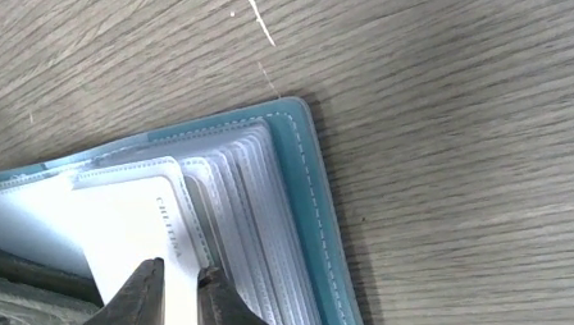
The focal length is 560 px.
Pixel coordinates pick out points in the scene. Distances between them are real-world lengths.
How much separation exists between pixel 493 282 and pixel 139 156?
0.322 feet

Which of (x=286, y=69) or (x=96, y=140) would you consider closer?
(x=286, y=69)

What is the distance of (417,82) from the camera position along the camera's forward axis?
0.14 m

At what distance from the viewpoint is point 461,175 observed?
138 mm

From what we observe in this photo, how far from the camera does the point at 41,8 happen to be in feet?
0.60

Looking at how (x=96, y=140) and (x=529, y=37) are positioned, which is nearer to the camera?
(x=529, y=37)

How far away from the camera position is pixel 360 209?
152 mm

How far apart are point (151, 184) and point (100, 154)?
0.167 ft

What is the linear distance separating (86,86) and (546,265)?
0.473 ft

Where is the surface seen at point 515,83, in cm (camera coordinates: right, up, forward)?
(4.7, 1.6, 12.8)

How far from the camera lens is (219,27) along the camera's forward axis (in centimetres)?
15.5

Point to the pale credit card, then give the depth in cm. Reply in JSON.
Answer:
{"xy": [131, 225], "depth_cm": 15.4}

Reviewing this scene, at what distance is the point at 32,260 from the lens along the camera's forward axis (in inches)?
7.75

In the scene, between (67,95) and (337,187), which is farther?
(67,95)

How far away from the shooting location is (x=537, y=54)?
0.12 m

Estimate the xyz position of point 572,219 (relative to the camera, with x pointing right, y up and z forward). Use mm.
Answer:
(61, -13, 131)

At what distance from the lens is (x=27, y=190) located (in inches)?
7.37

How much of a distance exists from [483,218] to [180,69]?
0.299 feet
